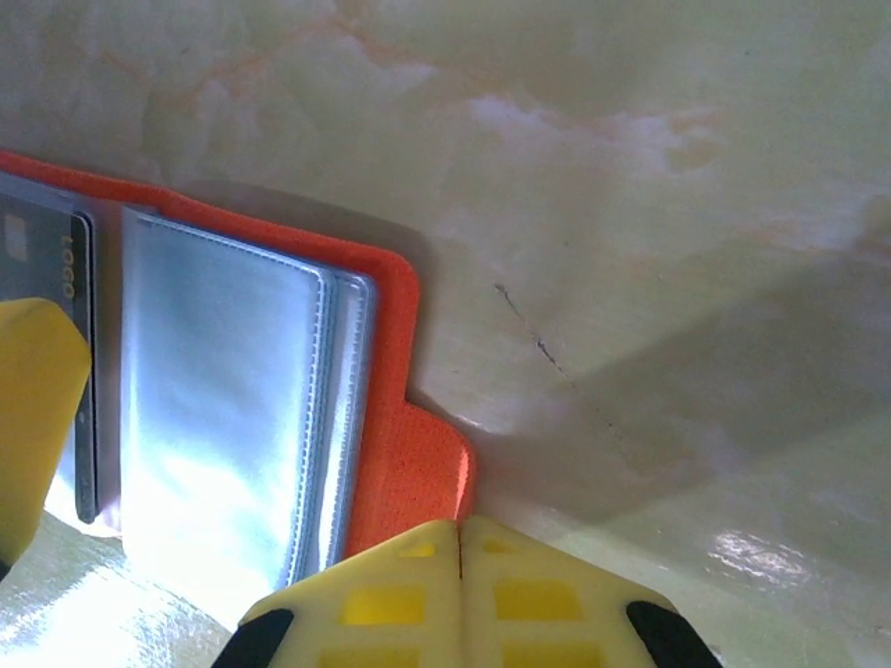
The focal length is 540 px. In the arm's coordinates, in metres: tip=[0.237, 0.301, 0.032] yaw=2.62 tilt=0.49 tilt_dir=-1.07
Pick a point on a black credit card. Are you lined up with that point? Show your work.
Black credit card: at (45, 240)
Going straight down, the gripper lands at: (499, 496)
Gap right in the image ≈ -0.107 m
Gap up in the image ≈ 0.054 m
Image right, in the arm's axes = (cos(yaw), sin(yaw)) = (cos(2.62), sin(2.62)) = (-0.867, 0.498)
Image up, in the arm's axes = (-sin(yaw), cos(yaw)) = (-0.498, -0.867)
Move = gap right · image right + gap up · image up = -0.107 · (-0.867, 0.498) + 0.054 · (-0.498, -0.867) = (0.066, -0.100) m
Target = tip + move = (0.237, 0.301) + (0.066, -0.100) = (0.303, 0.201) m
Length of the move = √(0.066² + (-0.100)²) = 0.120 m
Lined up (within 0.02 m)? 0.120 ≥ 0.02, so no
